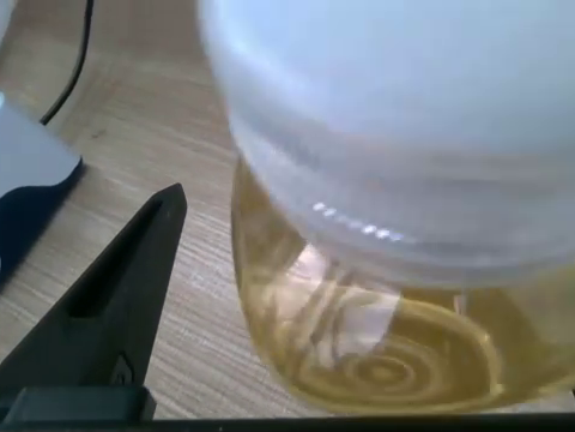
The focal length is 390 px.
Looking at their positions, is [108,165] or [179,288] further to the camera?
[108,165]

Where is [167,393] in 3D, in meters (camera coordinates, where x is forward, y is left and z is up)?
(0.192, 0.058, -0.086)

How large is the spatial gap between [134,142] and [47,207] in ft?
0.232

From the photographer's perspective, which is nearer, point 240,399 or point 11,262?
point 240,399

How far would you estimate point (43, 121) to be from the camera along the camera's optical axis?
292 millimetres

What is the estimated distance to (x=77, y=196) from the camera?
270 millimetres

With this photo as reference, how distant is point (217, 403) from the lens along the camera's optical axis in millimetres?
184

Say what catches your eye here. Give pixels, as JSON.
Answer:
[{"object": "bottle", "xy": [440, 300]}]

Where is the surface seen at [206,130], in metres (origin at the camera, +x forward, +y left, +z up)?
(0.278, 0.056, 0.060)

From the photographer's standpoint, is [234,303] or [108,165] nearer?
[234,303]

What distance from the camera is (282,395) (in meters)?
0.179

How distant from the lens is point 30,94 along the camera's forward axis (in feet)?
1.119

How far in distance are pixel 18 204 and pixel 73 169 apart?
4.2 cm

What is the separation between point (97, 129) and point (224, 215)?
0.139m

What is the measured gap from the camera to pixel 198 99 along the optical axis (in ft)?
0.974

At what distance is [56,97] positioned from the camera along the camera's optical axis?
0.331 m

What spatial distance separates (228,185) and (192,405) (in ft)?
0.409

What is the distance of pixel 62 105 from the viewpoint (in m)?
0.324
